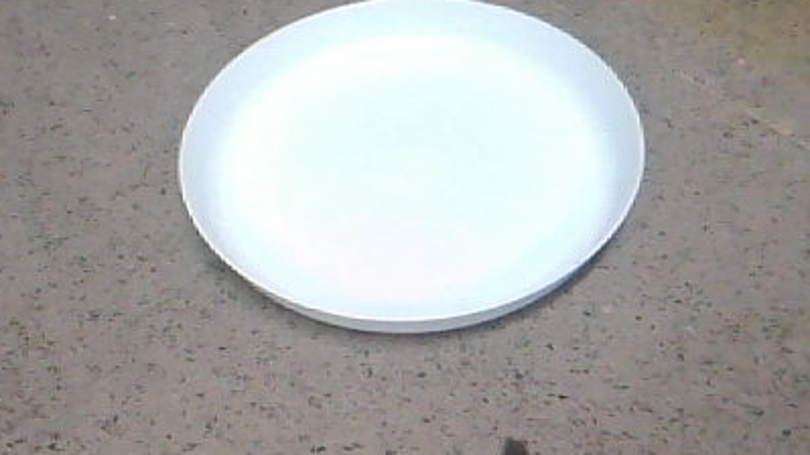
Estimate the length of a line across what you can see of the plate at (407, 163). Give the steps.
True span: about 18.2 cm
Opposite edges: (179, 165), (642, 165)
Span in the image = 642 - 179 = 463 px
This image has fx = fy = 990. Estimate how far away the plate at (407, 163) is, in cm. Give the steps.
Distance from the camera = focal length * true span / span in the image = 990 * 18.2 / 463 = 38.9 cm
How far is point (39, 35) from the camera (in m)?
0.493
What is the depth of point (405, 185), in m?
0.405
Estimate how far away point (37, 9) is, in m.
0.506
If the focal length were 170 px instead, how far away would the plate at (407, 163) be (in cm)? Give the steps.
Distance from the camera = focal length * true span / span in the image = 170 * 18.2 / 463 = 6.7 cm
